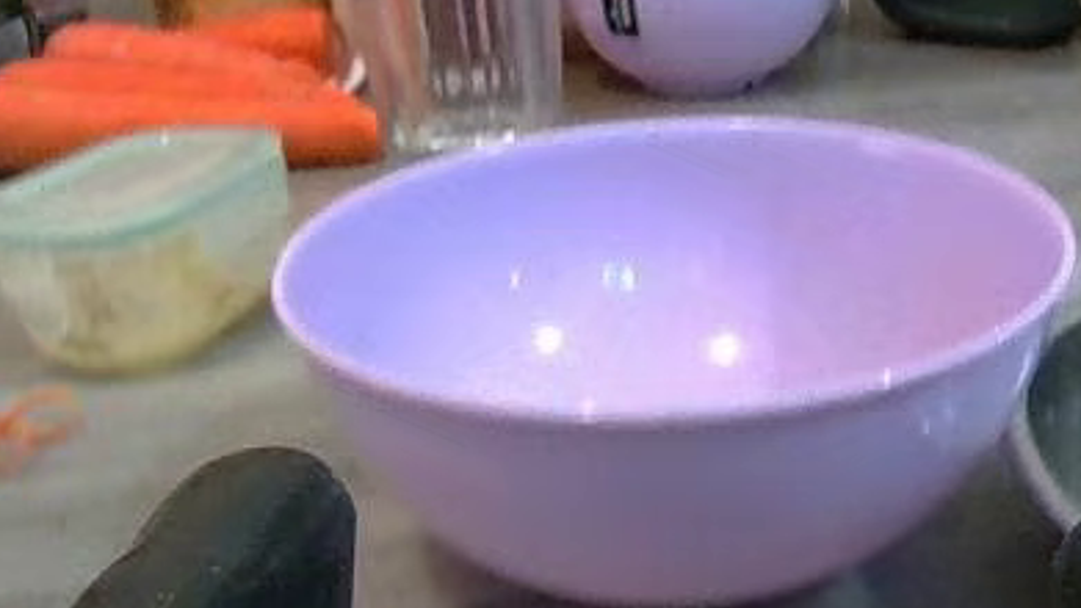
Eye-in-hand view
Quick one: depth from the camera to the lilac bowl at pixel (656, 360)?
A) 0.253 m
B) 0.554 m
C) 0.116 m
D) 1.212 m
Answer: A) 0.253 m
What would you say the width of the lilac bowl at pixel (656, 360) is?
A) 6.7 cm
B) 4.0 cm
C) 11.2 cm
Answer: C) 11.2 cm
